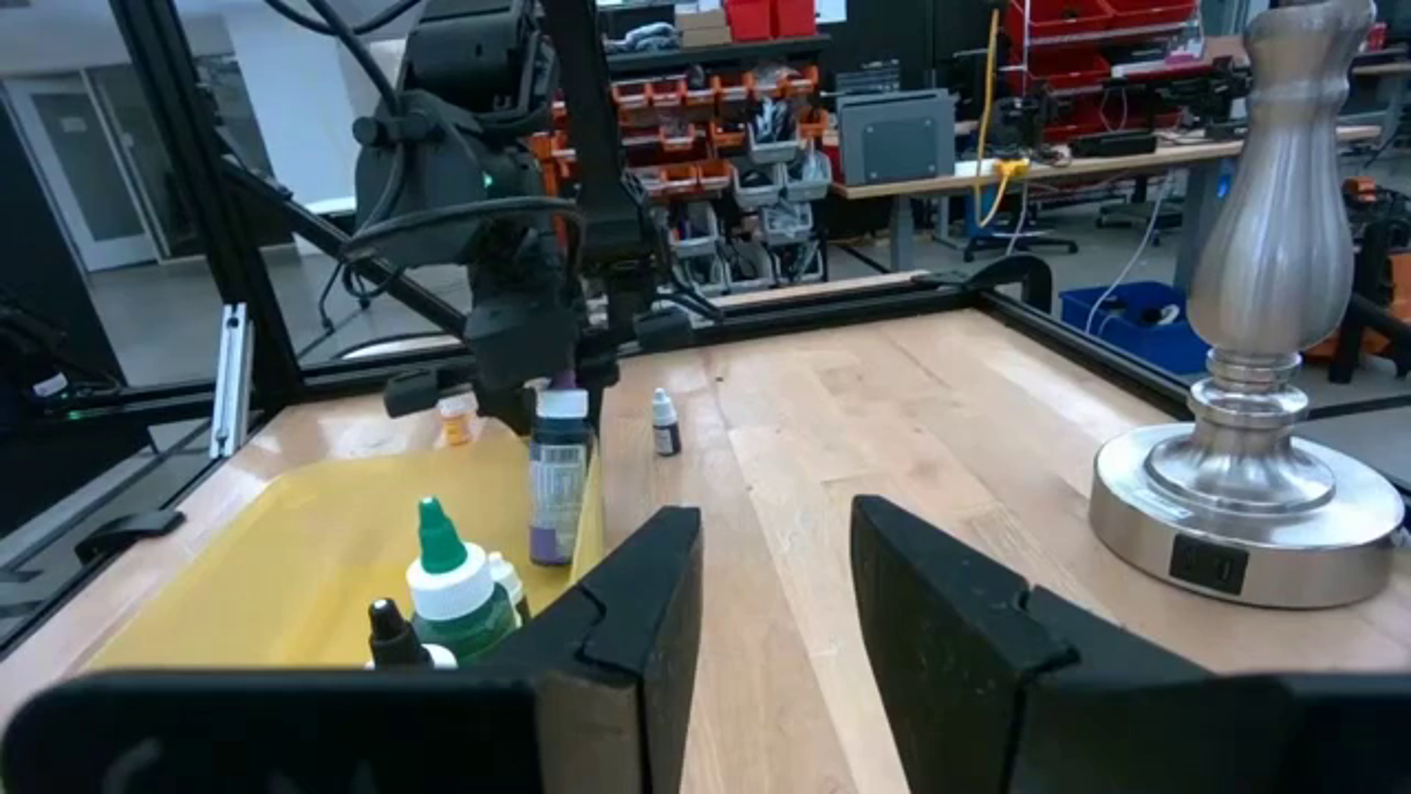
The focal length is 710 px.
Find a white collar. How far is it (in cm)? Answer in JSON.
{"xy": [457, 592], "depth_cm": 23.7}
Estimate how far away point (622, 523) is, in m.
0.442
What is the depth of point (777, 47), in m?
2.158
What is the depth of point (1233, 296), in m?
0.310
